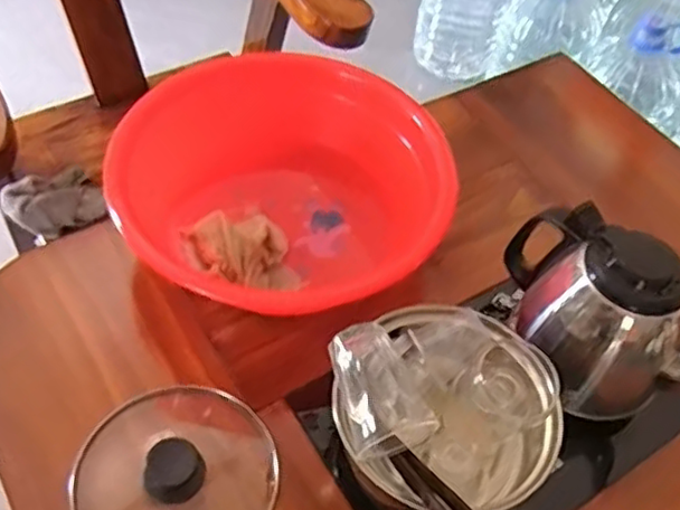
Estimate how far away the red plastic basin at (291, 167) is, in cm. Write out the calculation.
Edges: (103, 183), (459, 183)
Real size ≈ 33.0 cm
Size in pixels = 459 - 103 = 356 px
Focal length ≈ 720 px
Distance = focal length * real size / size in pixels = 720 * 33.0 / 356 = 66.7 cm
